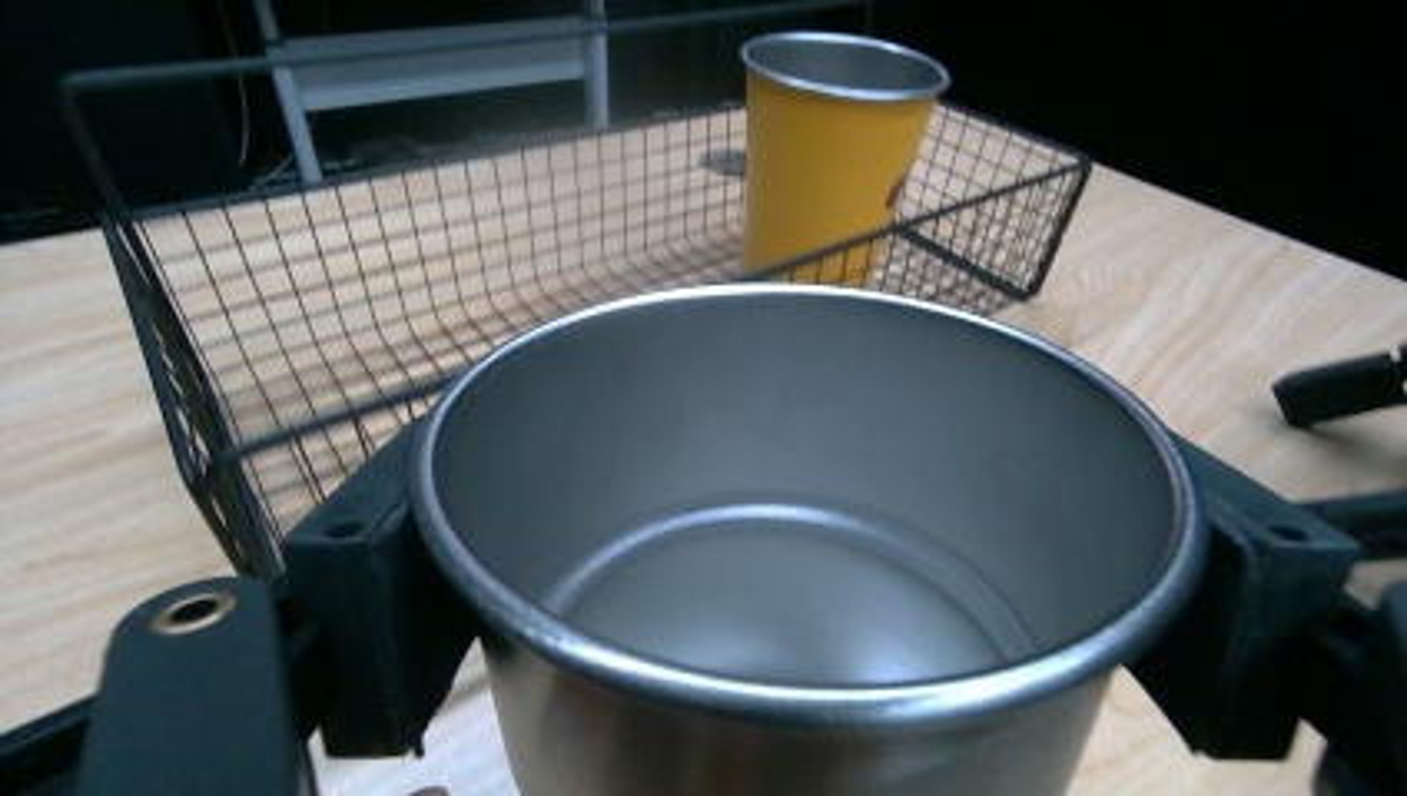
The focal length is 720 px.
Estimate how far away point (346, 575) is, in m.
0.065
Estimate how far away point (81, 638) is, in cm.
20.6
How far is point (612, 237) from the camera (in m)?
0.408
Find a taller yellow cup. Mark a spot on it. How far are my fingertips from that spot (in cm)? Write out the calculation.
Where the fingertips would meet: at (765, 446), depth ≈ 11.4 cm
Taller yellow cup: at (841, 127), depth ≈ 27.2 cm
Forward = object depth − fingertip depth = 27.2 − 11.4 = 15.8 cm
Right of the fingertips ≈ 4.2 cm
Down from the fingertips ≈ -11.0 cm
Straight-line distance = √(forward² + right² + down²) = √(15.8² + 4.2² + (-11.0)²) = 19.7 cm
